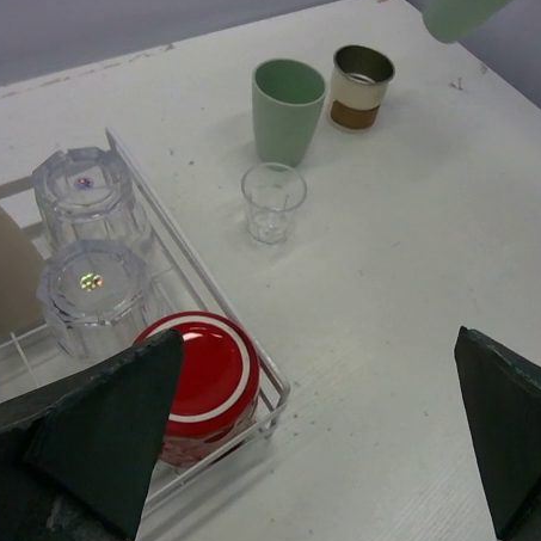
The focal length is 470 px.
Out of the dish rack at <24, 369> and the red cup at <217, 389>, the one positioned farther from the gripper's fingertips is the dish rack.
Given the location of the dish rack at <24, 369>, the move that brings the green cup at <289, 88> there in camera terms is 20.6 centimeters to the left, 29.1 centimeters down and 14.0 centimeters back.
